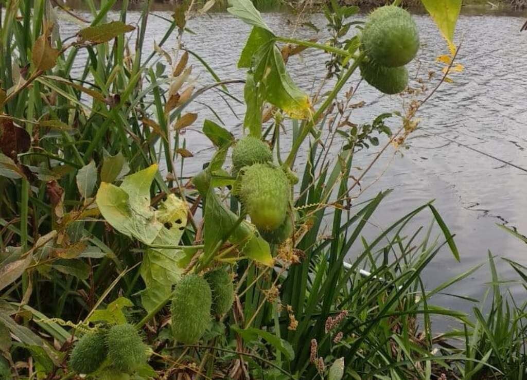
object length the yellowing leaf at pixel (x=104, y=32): 4.8cm
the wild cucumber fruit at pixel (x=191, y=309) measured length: 4.8cm
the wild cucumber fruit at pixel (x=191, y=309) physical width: 2.6cm
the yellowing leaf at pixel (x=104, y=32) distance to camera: 77.6cm
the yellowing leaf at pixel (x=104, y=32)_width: 1.5cm
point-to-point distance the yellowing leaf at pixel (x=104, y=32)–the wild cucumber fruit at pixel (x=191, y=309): 29.0cm
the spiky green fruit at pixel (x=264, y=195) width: 3.0cm
